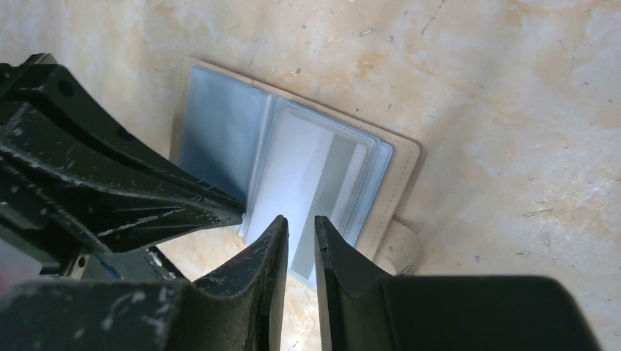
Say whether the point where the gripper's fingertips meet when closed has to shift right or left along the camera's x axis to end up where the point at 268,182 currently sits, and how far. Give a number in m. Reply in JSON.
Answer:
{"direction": "left", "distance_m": 0.022}

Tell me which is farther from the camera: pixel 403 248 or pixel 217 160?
pixel 217 160

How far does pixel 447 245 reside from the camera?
15.0 centimetres

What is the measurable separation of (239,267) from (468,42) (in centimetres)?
12.6

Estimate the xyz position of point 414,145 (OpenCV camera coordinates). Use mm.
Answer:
(49, -15, 149)

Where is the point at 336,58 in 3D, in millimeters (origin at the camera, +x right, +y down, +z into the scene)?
(13, -61, 161)

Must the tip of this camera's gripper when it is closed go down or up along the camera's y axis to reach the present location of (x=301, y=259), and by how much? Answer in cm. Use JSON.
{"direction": "down", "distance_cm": 2.9}

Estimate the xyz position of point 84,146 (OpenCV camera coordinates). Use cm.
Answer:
(-10.5, -1.4, 14.5)

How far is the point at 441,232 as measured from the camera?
150 mm

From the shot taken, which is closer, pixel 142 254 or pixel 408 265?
pixel 408 265

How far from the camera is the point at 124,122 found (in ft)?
0.856

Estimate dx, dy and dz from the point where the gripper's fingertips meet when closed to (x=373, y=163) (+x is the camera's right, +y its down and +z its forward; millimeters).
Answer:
(36, -28, 11)

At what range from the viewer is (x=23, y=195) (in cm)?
13.6

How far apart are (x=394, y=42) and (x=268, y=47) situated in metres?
0.072

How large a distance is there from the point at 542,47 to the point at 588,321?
11.1 cm

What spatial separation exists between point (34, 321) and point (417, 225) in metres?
0.148

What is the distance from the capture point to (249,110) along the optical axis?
7.47 inches

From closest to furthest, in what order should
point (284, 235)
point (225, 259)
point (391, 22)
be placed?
point (284, 235)
point (391, 22)
point (225, 259)

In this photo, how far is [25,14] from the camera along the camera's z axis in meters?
0.311

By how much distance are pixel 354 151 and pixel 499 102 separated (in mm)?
67

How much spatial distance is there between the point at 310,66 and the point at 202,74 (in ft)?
0.264

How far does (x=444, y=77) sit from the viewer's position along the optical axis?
0.452 ft

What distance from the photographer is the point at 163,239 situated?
0.195m

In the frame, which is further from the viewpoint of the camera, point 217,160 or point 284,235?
point 217,160

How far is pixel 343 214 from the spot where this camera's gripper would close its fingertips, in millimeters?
33

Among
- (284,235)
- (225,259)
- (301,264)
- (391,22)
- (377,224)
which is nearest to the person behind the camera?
(284,235)

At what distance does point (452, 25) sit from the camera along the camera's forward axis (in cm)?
13.3
